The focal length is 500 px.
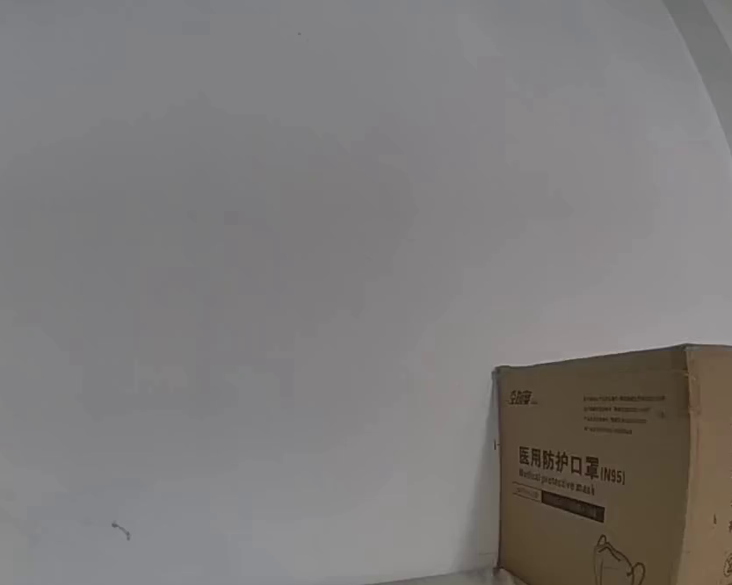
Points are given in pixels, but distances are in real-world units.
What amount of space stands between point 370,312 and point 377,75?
677mm

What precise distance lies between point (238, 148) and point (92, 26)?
0.600m

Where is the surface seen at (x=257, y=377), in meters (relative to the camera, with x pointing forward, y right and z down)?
(1.086, -0.241, 0.188)

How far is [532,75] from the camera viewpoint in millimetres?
1538

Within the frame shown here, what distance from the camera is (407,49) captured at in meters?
1.418

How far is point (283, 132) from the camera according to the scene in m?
1.244

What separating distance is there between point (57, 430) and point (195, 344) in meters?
0.376

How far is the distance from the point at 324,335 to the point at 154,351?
15.40 inches

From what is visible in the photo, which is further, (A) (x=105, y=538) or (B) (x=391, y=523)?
(B) (x=391, y=523)

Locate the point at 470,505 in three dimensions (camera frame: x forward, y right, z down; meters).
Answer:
(1.168, 0.283, 0.506)

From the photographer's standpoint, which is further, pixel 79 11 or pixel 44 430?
pixel 79 11

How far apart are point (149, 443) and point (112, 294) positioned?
355mm

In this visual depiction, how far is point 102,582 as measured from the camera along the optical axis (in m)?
0.867

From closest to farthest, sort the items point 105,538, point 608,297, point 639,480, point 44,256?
point 639,480
point 105,538
point 44,256
point 608,297

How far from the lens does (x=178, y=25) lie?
1248 mm

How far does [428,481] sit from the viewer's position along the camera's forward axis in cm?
114.8

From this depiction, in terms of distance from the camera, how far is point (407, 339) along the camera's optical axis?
1.210 meters

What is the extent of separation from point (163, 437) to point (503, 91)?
1376mm

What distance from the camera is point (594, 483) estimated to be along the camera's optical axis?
33.93 inches

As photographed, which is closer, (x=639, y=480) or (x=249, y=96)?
(x=639, y=480)

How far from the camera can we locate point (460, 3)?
5.030 feet

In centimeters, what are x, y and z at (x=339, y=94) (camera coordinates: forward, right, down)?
(131.6, -4.4, -53.6)

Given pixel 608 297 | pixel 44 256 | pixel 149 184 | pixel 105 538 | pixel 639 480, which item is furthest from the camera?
pixel 608 297
